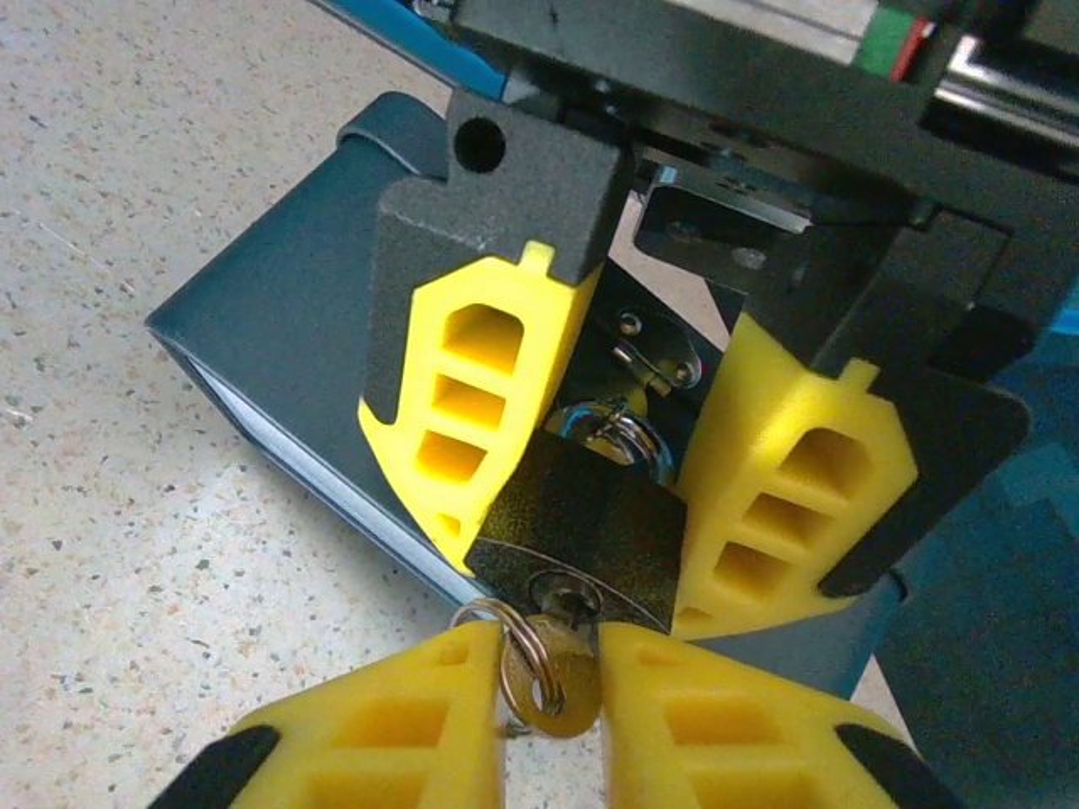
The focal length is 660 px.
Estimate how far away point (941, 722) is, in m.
0.50
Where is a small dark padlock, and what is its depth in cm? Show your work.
Pixel: (584, 514)
Opposite edges: (492, 505), (677, 576)
Span in the image = √((677 − 492)² + (576 − 505)²) = 198 px
Actual span ≈ 2.9 cm
Depth = focal length × actual span / span in the image = 660 × 2.9 / 198 = 9.7 cm
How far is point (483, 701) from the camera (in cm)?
6.9
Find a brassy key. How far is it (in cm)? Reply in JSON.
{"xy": [553, 683], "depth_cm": 8.7}
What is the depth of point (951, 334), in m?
0.07
